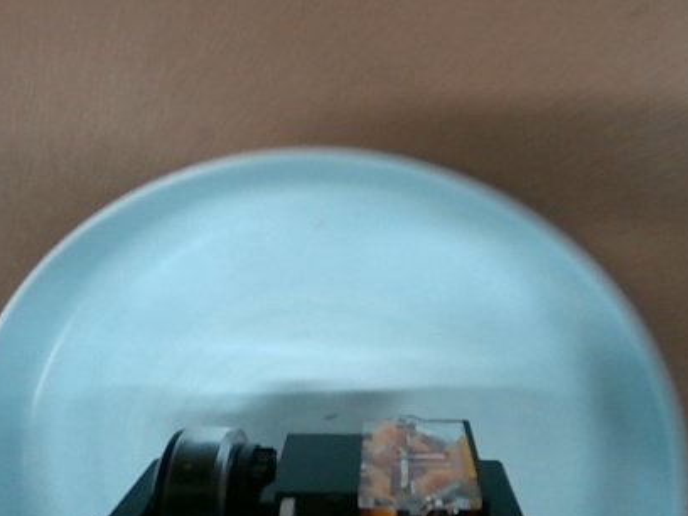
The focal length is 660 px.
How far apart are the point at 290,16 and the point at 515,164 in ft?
0.219

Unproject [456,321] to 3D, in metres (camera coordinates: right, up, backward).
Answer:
(0.028, -0.016, -0.165)

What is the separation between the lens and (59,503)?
0.588 ft

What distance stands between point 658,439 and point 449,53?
0.361 ft

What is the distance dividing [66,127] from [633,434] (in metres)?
0.165

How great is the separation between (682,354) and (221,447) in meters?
0.122

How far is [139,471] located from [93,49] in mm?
111

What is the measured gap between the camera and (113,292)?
16.6cm

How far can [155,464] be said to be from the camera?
5.94 inches

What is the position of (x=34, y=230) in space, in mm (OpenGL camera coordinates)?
(-82, 7, -175)

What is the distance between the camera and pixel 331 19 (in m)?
0.161

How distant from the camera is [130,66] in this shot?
0.543ft

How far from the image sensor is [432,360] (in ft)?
0.549

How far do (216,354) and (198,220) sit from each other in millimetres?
36

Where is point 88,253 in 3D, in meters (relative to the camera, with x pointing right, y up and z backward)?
(-0.062, 0.001, -0.161)

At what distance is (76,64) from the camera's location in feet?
0.545

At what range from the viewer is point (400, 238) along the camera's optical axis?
0.160m

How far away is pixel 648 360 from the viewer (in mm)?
157
